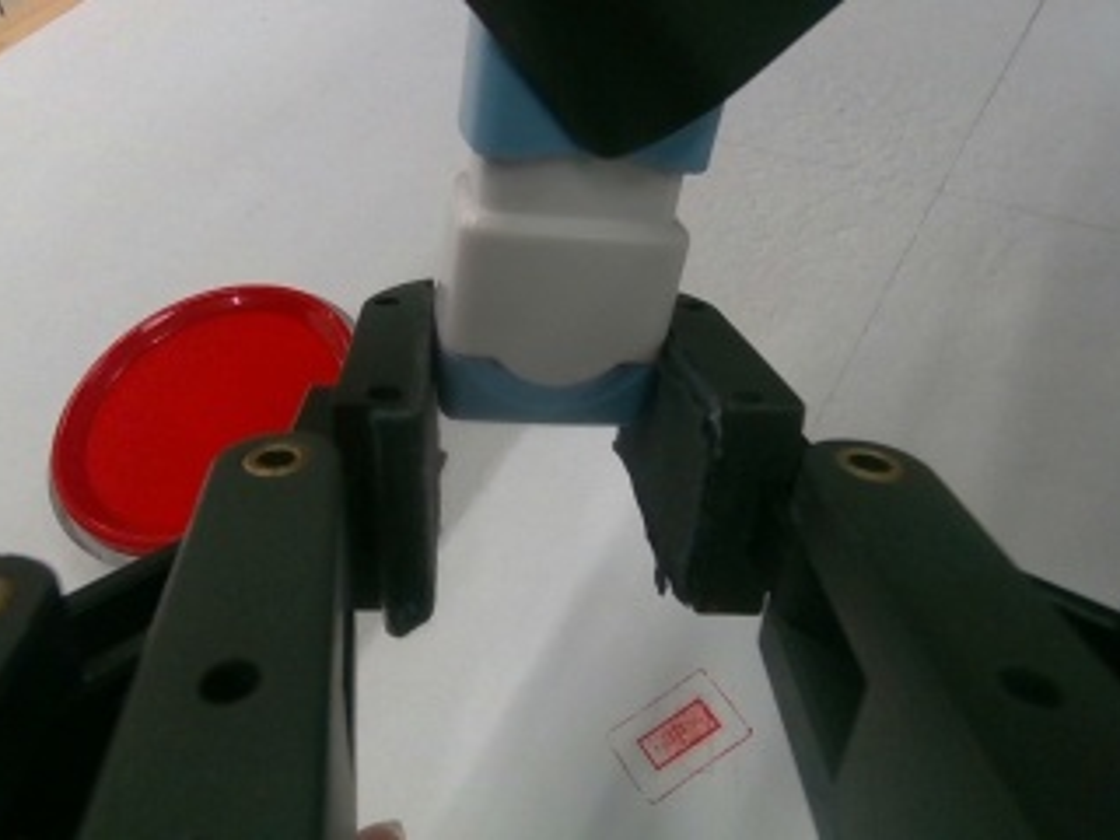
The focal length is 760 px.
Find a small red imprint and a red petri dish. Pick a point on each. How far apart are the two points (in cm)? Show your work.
Small red imprint: pixel (687, 726), depth: about 13.2 cm
Red petri dish: pixel (197, 383), depth: about 18.3 cm
Gap in the image plane: about 12.1 cm
Depth gap = 18.3 - 13.2 = 5.1 cm
Distance = sqrt(gap in the image plane^2 + depth gap^2) = sqrt(12.1^2 + 5.1^2) = 13.1 cm
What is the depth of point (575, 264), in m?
0.099
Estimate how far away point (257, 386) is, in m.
0.179
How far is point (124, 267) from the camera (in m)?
0.235
